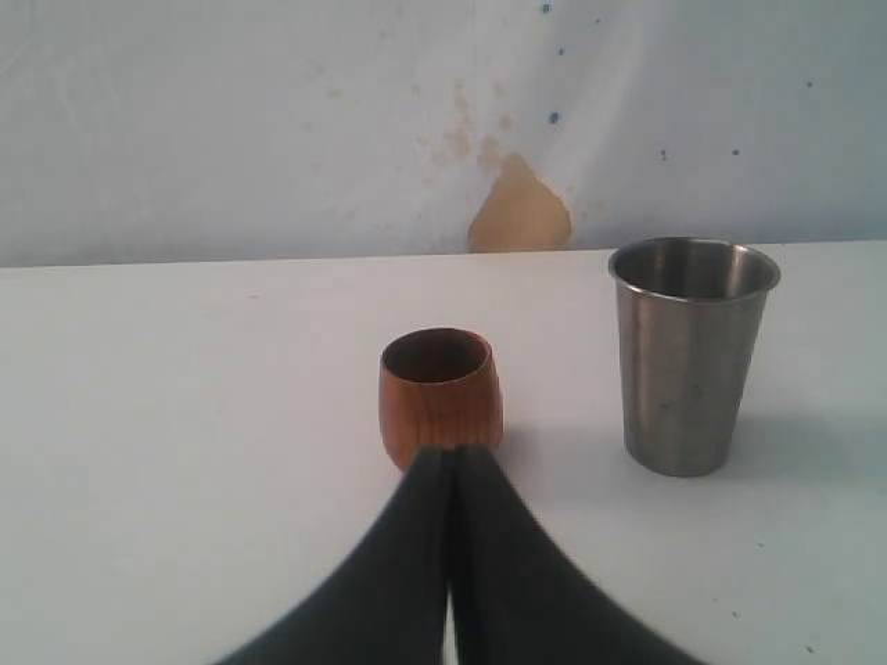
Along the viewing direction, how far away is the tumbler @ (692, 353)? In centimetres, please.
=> 35.7 cm.
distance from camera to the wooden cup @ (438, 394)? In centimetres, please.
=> 38.3 cm.
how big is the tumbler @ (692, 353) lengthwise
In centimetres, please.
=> 14.3 cm.
